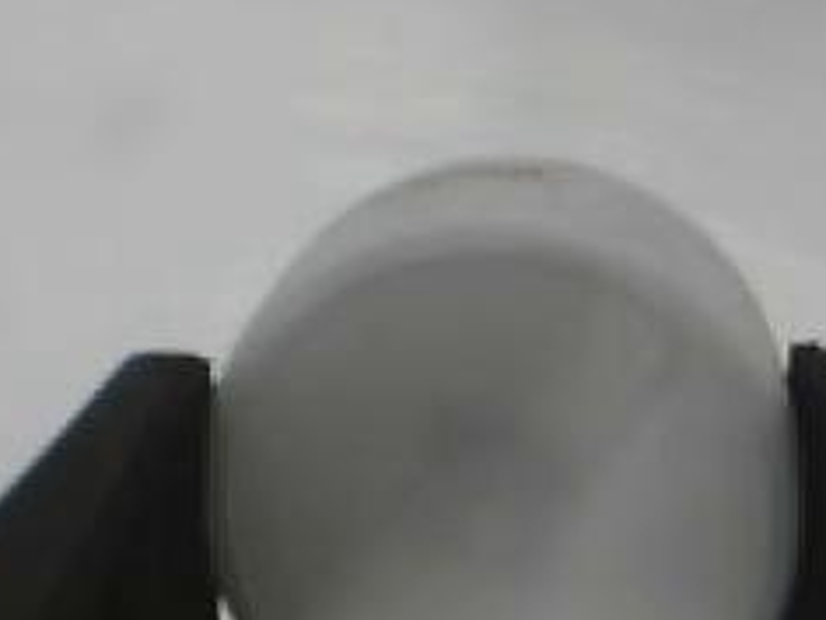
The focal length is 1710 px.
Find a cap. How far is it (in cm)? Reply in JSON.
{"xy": [509, 471], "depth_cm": 10.4}
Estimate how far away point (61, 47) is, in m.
0.21
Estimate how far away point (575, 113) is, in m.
0.20
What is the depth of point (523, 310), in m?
0.10
